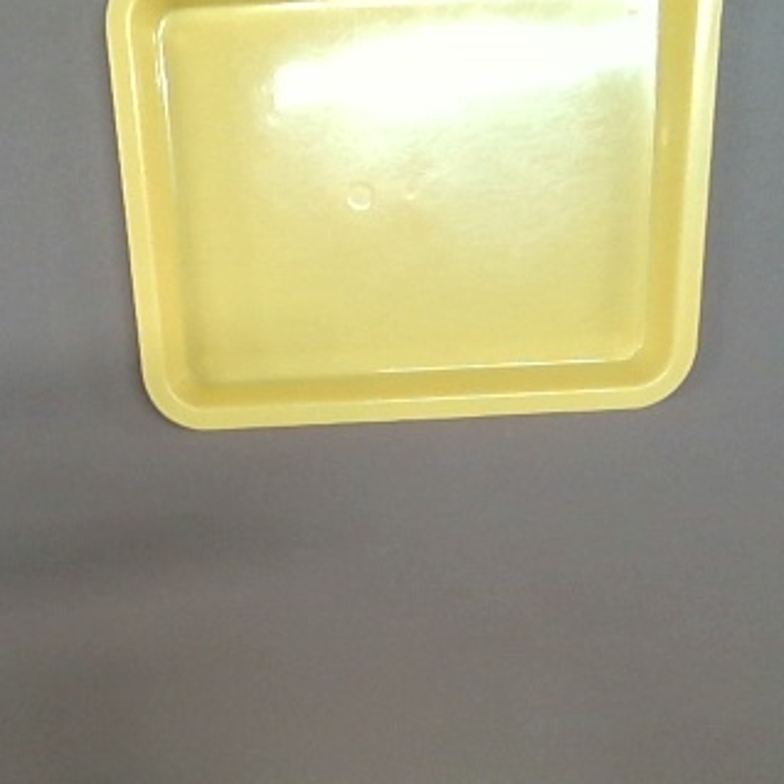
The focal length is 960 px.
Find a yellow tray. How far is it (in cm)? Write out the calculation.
Position in the image: (417, 156)
Edge pixels: (123, 194), (709, 158)
Span in the image = √((709 - 123)² + (194 - 158)²) = 587 px
Real span ≈ 33.4 cm
Depth = focal length · real span / span in the image = 960 · 33.4 / 587 = 54.6 cm
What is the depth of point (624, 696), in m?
0.67
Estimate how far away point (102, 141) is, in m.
0.56
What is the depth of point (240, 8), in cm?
53.9
